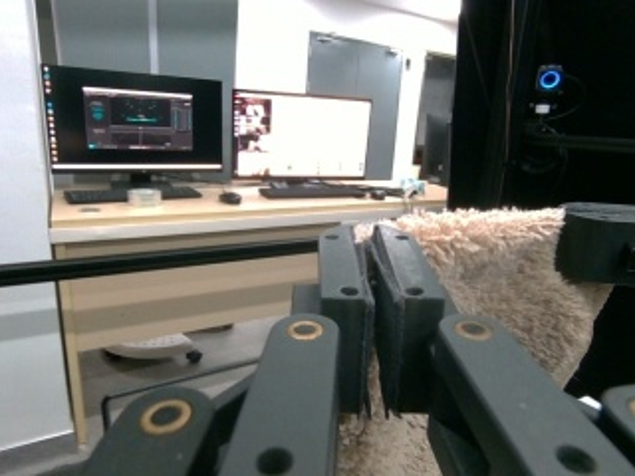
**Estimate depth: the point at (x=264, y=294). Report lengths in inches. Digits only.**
61

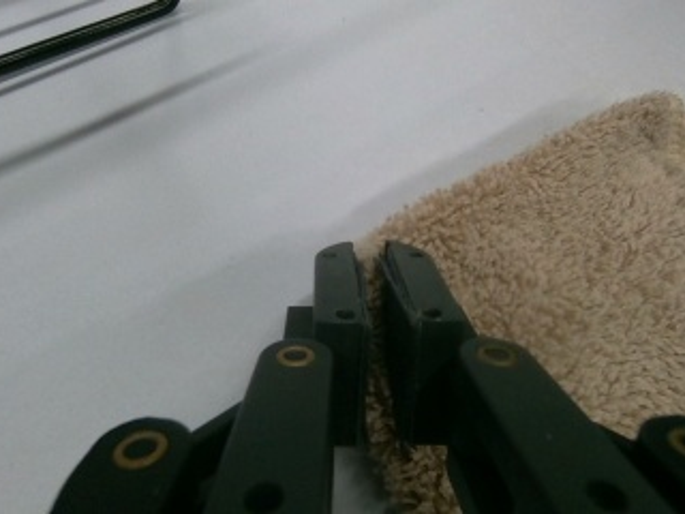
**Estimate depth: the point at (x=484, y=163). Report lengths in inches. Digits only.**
6

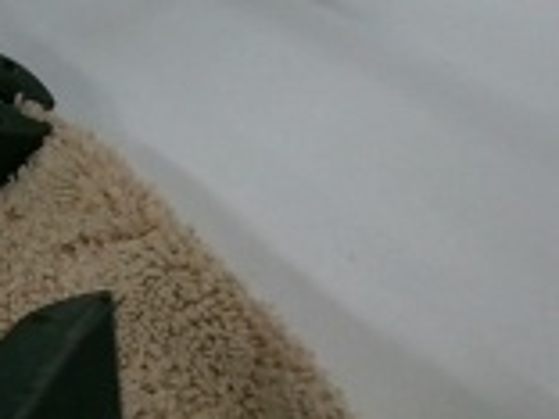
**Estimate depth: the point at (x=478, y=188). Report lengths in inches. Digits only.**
6

